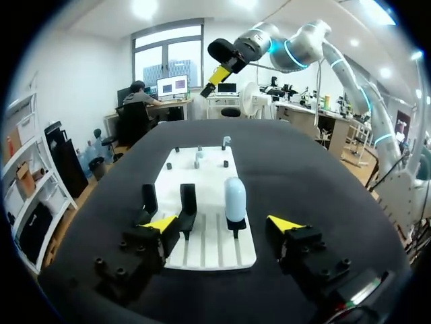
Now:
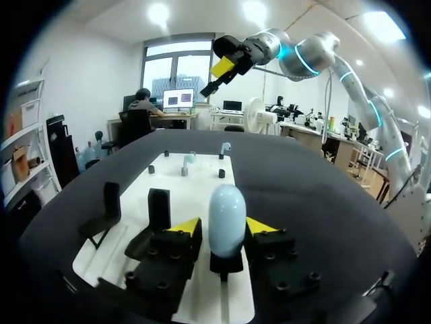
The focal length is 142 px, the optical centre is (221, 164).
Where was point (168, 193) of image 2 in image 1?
[194, 186]
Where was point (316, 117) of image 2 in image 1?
[311, 96]
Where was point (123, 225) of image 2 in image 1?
[161, 213]
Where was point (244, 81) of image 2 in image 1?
hidden
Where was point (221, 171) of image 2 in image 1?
[225, 162]
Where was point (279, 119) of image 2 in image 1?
[274, 99]
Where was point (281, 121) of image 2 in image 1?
[276, 101]
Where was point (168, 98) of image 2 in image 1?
[162, 87]
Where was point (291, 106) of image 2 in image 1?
[286, 86]
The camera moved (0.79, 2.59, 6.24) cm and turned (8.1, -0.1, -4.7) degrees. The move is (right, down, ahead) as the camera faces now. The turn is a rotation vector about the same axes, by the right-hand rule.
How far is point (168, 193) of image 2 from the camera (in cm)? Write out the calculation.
In image 1: (194, 186)
Lens distortion: too large to triangulate
Estimated depth ~ 11.9 cm
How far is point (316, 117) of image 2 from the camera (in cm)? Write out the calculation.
In image 1: (311, 96)
Lens distortion: too large to triangulate
Estimated depth ~ 188.4 cm
